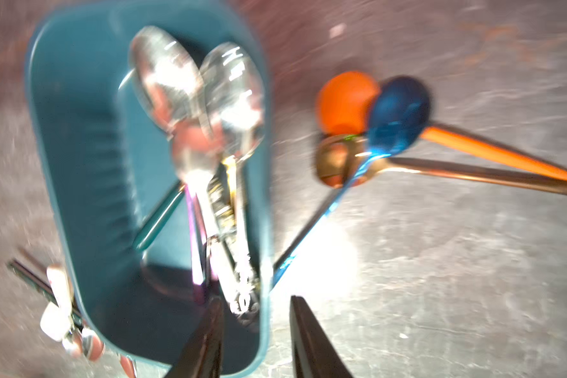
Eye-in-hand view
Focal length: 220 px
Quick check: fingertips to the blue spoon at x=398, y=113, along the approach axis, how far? Roughly 3.5 inches.
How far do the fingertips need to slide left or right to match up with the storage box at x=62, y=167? Left by 5.7 inches.
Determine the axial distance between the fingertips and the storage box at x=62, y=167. Roughly 3.4 inches.
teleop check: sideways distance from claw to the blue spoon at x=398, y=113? Right by 3.7 inches.
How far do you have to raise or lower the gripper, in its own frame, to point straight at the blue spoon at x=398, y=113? Up by 2.6 inches.
